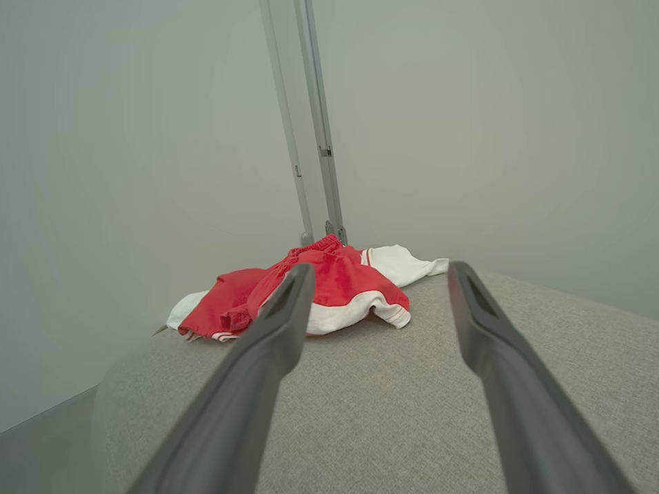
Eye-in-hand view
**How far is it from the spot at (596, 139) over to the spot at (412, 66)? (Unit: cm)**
40.7

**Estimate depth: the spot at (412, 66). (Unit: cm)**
72.7

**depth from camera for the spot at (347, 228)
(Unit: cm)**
109.9

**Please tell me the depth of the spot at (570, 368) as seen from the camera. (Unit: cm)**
26.9

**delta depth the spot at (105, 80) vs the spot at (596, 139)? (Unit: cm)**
19.6

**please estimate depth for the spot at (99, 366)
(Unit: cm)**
80.9

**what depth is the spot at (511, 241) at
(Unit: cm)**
67.9

